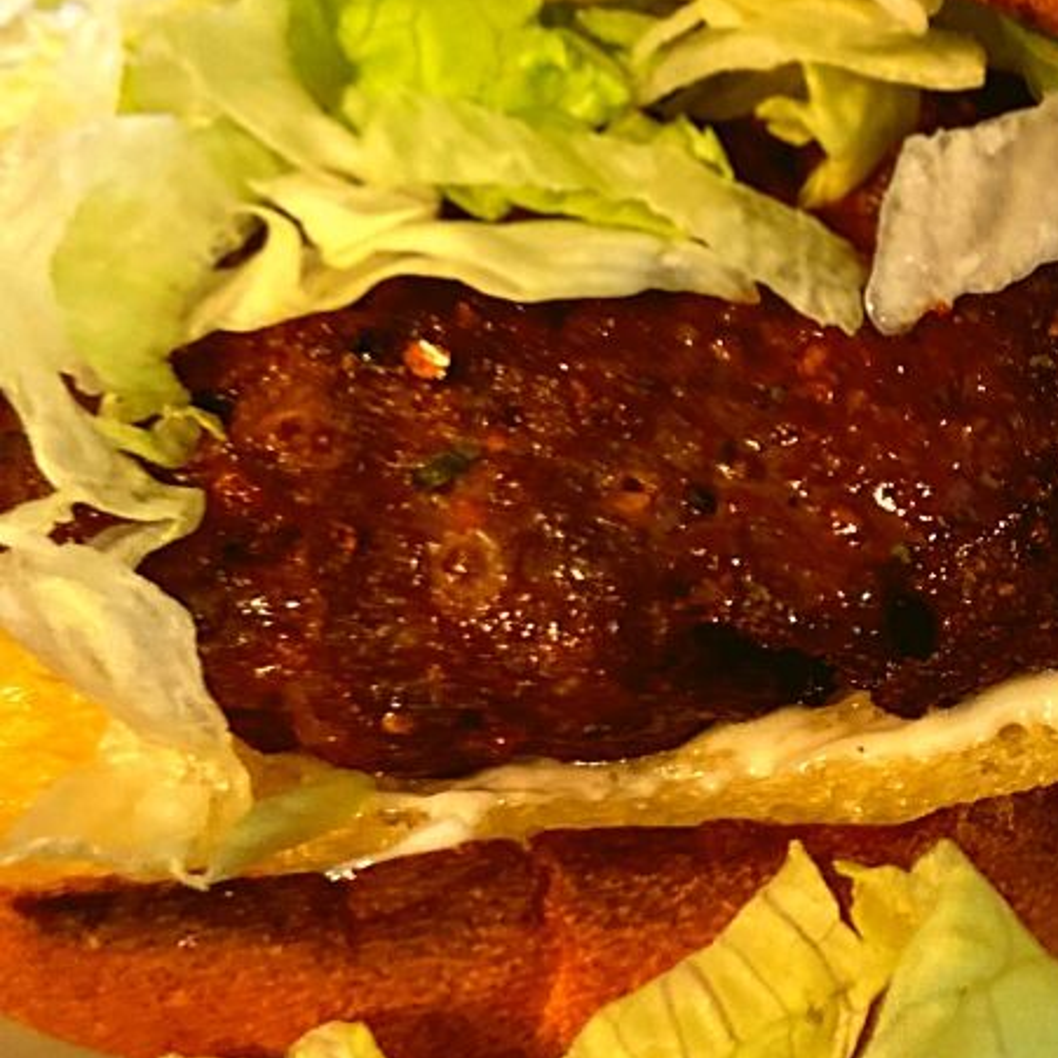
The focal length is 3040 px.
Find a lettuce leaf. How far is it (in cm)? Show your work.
Position in the image: (618, 195)
Opposite edges: (364, 120), (862, 275)
Span in pixels = √((862 - 364)² + (275 - 120)²) = 522 px
True span ≈ 3.3 cm
Distance from the camera = focal length × true span / span in pixels = 3040 × 3.3 / 522 = 19.2 cm
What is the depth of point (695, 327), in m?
0.195
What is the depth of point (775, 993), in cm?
19.7
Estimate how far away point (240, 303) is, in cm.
19.2
